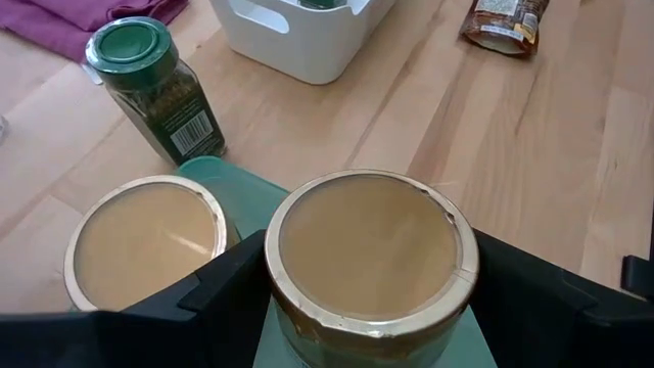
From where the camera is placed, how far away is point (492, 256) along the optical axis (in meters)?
0.080

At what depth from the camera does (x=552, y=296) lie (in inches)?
2.40

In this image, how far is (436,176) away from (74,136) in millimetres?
305

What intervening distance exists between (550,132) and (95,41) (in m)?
0.347

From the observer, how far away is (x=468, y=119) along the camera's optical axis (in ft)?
0.979

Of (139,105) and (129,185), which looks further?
(139,105)

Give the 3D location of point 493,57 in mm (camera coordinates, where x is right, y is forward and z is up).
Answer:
(167, 336, 133)

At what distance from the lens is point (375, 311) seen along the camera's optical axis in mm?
79

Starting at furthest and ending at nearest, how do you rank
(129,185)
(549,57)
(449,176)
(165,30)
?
(549,57) → (449,176) → (165,30) → (129,185)

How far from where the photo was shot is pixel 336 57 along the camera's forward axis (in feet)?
0.926

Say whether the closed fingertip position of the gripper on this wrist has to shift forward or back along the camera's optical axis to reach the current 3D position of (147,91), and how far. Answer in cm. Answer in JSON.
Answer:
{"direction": "forward", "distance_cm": 7.4}

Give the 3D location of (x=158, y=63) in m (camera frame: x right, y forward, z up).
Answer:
(-0.092, 0.176, 0.066)

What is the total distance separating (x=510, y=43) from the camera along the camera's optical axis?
32.5 cm

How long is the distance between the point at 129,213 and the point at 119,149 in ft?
0.583

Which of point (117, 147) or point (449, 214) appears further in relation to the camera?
point (117, 147)

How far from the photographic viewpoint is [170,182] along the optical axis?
134 mm

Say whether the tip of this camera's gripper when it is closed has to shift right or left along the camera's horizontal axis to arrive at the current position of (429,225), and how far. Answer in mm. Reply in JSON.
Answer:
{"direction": "right", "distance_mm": 19}

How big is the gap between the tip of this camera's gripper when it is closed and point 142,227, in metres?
0.083

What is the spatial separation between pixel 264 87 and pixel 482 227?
0.733 ft

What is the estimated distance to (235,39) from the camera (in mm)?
305

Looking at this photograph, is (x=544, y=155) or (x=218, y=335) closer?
(x=218, y=335)

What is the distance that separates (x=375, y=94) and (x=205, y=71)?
0.534 feet

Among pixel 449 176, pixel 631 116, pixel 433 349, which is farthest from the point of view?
pixel 631 116

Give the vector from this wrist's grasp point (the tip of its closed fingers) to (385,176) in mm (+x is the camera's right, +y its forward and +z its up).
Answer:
(9, 4, 23)

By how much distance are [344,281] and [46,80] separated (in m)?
0.363

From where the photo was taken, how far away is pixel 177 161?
234 mm

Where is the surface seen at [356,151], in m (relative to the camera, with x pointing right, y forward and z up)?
(0.022, 0.279, 0.030)
